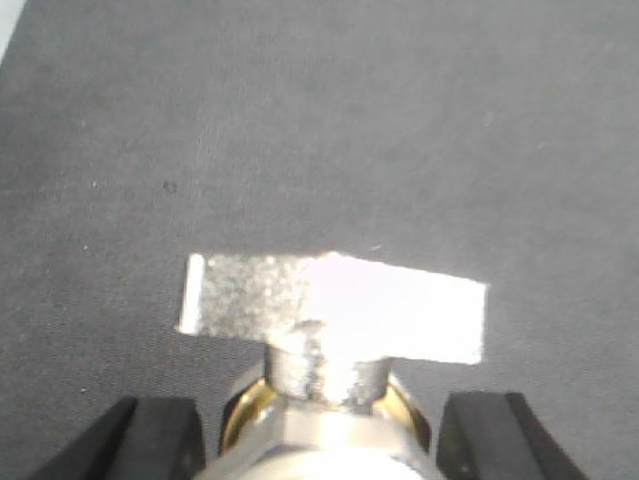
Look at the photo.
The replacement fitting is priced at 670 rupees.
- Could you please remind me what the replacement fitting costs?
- 670 rupees.
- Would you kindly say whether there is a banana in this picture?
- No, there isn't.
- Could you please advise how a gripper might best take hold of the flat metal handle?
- Please close the jaws gently on its two opposite flat faces, keeping the grip centred so it doesn't slip.
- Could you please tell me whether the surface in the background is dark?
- Yes, the background surface is dark grey.
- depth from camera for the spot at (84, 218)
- about 15.7 inches
